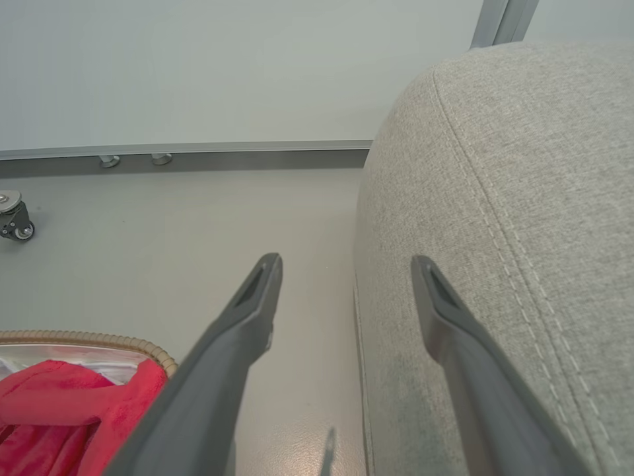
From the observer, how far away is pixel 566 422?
0.093 meters

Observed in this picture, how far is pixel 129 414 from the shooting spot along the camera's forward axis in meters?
0.250

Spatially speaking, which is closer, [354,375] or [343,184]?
[354,375]

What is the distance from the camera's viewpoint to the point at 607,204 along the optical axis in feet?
0.390

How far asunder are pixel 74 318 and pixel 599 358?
22.94 inches

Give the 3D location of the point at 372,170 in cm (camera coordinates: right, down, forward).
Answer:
(4.6, -5.5, 26.4)

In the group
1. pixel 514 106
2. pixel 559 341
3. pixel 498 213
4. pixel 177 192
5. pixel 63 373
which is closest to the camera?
pixel 559 341

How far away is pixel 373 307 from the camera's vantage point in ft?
0.744

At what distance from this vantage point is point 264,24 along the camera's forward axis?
44.5 centimetres

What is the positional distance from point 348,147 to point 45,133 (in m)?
0.533

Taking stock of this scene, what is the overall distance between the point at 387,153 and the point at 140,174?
23.32 inches

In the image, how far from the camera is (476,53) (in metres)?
0.230

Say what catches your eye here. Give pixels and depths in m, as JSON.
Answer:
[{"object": "wheeled metal leg", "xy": [10, 229], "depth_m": 0.529}]

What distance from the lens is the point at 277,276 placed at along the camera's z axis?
0.335 ft

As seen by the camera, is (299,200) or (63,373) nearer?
(63,373)

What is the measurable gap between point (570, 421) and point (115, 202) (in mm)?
700

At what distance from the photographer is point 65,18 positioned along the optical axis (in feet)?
1.414

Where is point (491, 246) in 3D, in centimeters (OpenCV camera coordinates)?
(7.5, 0.4, 13.6)
